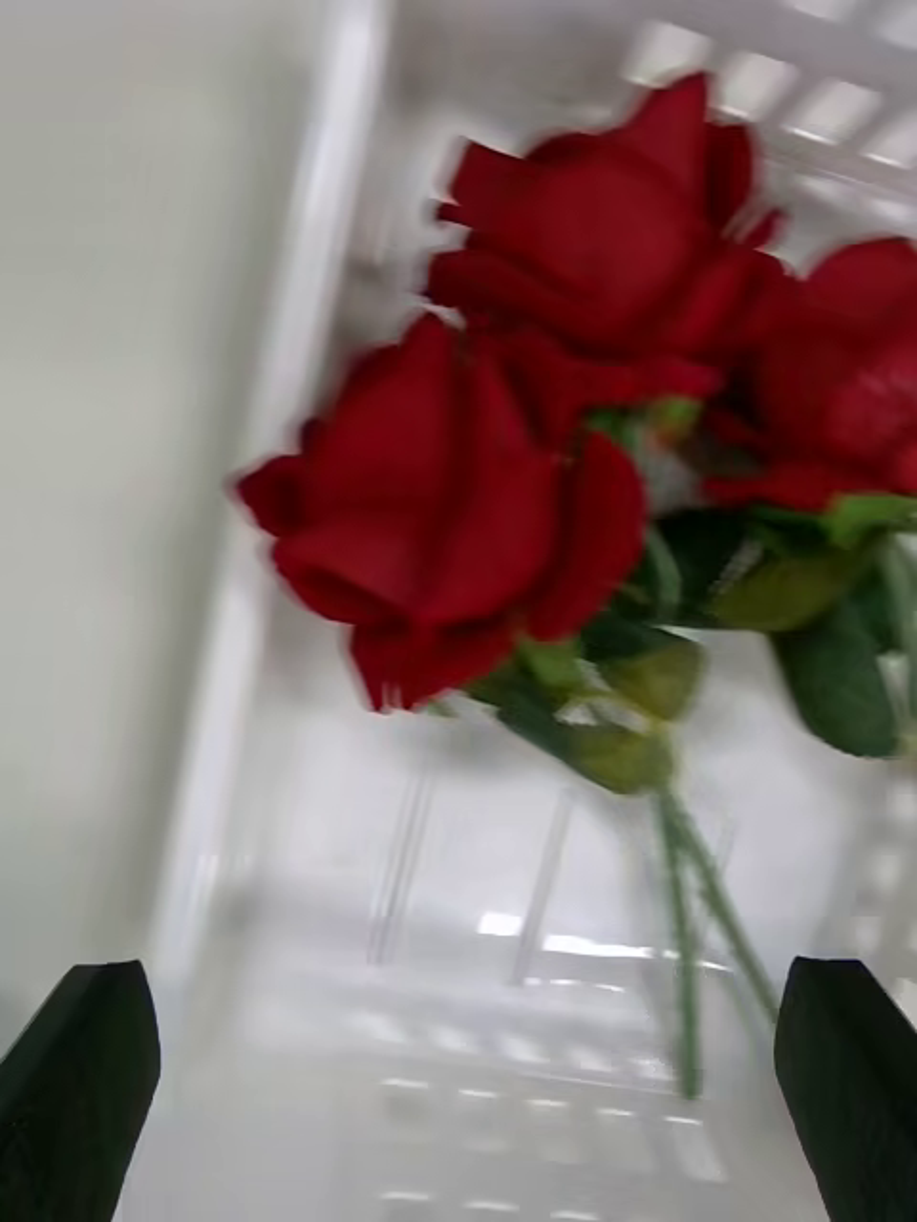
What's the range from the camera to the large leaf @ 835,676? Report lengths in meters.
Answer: 0.209 m.
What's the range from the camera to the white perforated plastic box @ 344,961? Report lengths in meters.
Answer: 0.254 m.
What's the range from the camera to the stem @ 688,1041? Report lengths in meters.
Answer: 0.270 m.
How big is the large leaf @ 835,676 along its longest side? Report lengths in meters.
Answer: 0.040 m.
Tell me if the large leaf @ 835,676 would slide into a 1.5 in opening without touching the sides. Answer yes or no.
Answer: Yes.
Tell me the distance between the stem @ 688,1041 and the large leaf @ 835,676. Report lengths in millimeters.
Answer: 152 mm.
